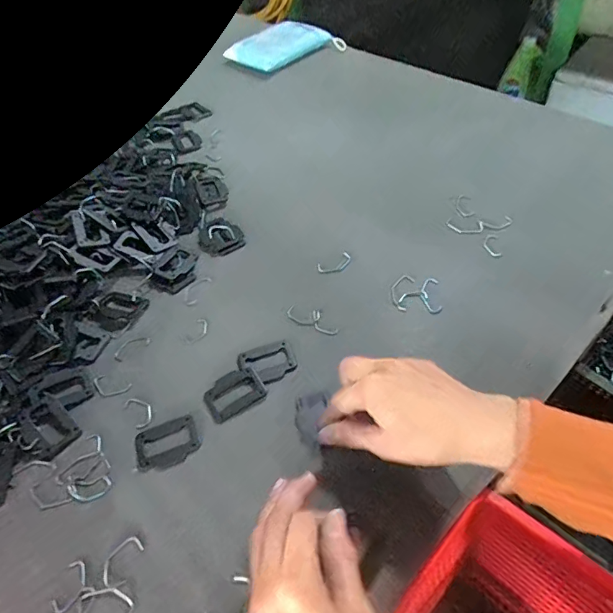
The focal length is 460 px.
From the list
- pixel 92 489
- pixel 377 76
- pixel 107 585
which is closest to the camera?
pixel 107 585

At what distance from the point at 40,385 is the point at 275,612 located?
0.313 meters

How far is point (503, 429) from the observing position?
282 mm

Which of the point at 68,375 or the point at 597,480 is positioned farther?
the point at 68,375

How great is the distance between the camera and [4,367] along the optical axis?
0.443 meters

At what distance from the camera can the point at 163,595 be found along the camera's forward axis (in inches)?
12.60

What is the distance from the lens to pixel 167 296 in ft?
1.636

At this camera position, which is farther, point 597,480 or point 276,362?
point 276,362

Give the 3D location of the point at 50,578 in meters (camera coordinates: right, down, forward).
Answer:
(-0.185, 0.196, 0.335)

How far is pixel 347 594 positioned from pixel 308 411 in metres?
0.164

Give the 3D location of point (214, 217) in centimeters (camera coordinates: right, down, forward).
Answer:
(-11.3, -11.0, 57.0)

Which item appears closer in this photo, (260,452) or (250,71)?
(260,452)

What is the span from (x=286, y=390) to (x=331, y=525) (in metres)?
0.150

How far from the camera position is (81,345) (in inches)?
18.01

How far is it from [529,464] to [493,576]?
0.220m

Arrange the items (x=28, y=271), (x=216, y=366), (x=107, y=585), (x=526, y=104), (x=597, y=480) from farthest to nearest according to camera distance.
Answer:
(x=526, y=104)
(x=28, y=271)
(x=216, y=366)
(x=107, y=585)
(x=597, y=480)

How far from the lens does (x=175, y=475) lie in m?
0.375

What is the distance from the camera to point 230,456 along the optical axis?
1.247 ft

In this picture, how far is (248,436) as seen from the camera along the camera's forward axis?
39.0cm

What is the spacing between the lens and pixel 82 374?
441 mm

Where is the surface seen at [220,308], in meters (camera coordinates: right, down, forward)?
(-0.091, 0.002, 0.489)

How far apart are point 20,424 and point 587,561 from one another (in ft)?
1.539

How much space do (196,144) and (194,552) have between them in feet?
1.843
